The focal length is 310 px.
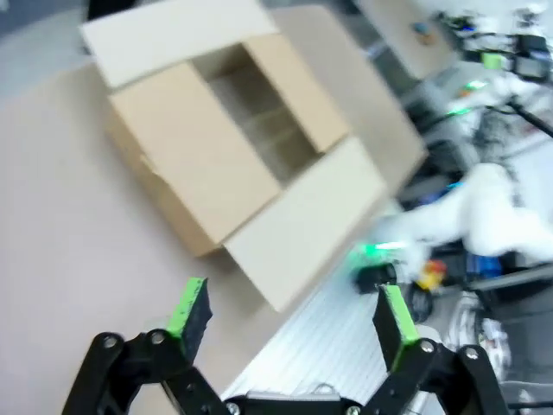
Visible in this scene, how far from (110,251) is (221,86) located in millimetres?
365

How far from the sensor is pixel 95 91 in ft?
1.430

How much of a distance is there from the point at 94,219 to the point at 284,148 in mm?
363

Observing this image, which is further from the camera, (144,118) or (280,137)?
(280,137)

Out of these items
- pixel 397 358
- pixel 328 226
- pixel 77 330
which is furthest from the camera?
pixel 328 226

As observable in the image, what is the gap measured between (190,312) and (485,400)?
107 mm

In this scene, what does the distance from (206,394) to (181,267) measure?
1.233 feet

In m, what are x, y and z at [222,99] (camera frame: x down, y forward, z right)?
(-0.231, 0.543, -0.112)

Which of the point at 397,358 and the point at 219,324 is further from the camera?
the point at 219,324

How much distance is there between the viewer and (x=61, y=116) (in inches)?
15.45

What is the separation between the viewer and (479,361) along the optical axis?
82 millimetres

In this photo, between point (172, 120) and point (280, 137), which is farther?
point (280, 137)

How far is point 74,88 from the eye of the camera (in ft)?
1.364

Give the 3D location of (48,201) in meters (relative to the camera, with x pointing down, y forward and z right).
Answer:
(-0.032, 0.350, -0.327)

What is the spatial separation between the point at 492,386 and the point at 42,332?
1.430 ft

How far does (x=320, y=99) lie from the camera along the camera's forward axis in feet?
1.646

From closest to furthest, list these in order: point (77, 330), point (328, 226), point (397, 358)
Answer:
point (397, 358) < point (77, 330) < point (328, 226)

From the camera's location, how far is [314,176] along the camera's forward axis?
0.461 meters

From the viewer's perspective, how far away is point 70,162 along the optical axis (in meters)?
0.382

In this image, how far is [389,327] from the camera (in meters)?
0.117

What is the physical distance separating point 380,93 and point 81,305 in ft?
3.204

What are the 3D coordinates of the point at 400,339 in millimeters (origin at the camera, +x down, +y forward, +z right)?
(42, 103, 43)

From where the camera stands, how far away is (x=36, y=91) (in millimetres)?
374
